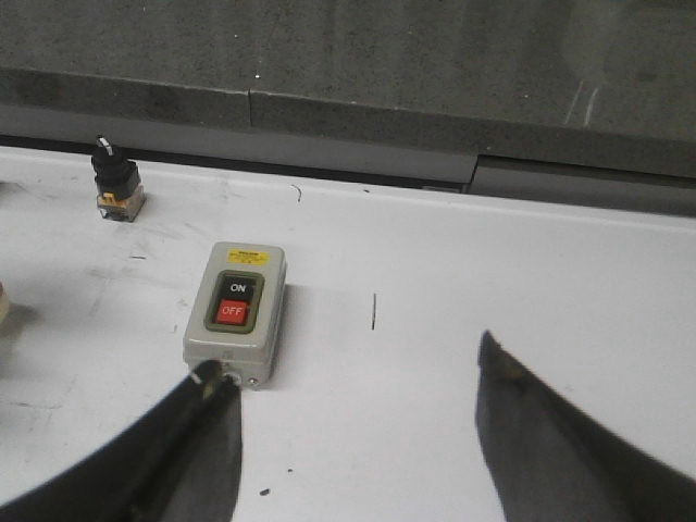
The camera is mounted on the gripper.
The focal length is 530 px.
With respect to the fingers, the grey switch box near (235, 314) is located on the left.
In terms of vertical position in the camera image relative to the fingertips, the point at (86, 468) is further down.
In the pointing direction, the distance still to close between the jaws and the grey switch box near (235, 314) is 0.22 m.
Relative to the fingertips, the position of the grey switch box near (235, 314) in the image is higher.
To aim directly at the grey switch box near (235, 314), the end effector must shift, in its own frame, down.
